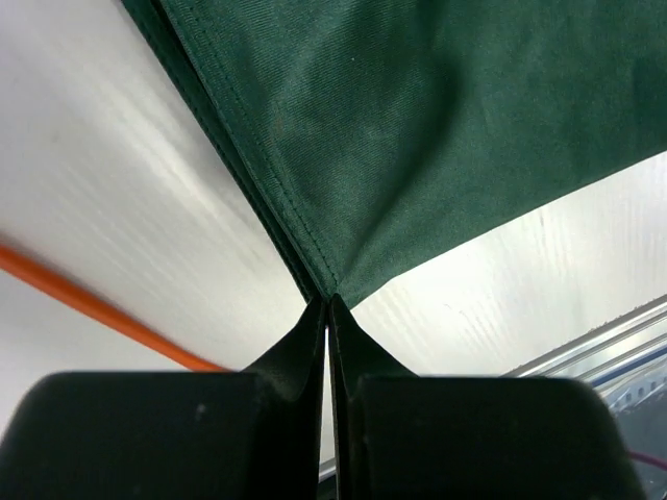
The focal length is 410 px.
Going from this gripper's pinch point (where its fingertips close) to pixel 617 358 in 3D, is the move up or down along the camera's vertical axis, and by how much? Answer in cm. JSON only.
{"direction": "down", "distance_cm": 6.3}

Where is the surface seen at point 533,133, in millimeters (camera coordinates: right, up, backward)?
(83, 50, -170)

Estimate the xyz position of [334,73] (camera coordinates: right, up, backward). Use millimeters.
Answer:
(0, 62, -142)

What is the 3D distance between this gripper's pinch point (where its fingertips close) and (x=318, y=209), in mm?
41

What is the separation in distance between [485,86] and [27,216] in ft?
0.58

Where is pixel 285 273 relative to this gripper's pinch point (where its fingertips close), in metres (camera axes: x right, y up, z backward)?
(-0.020, 0.008, -0.041)

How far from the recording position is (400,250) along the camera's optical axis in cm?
18.9

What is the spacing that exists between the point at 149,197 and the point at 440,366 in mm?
199

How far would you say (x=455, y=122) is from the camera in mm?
162

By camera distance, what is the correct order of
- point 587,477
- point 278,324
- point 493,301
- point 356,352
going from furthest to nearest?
point 493,301, point 278,324, point 356,352, point 587,477

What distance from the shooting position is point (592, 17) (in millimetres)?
147

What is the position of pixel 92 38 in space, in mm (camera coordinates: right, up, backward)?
(-73, 64, -121)

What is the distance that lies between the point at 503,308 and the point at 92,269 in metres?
0.22

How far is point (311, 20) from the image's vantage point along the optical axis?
0.13 metres

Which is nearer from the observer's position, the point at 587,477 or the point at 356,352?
the point at 587,477

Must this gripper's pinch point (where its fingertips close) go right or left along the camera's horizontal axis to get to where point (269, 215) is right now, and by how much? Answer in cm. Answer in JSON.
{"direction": "left", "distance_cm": 2.3}

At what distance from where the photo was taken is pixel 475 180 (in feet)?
0.58

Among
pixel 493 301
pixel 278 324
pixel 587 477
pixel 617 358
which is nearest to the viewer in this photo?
pixel 587 477

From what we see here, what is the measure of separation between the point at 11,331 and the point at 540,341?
11.60 inches

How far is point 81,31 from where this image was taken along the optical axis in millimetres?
120

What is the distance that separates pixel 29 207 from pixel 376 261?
13.8 centimetres

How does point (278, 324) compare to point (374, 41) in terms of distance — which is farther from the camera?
point (278, 324)

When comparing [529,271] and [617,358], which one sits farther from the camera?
[617,358]

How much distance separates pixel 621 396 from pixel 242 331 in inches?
12.89

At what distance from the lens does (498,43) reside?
14.7cm

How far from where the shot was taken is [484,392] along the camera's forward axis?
0.110 ft

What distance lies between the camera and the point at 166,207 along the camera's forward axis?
158 millimetres
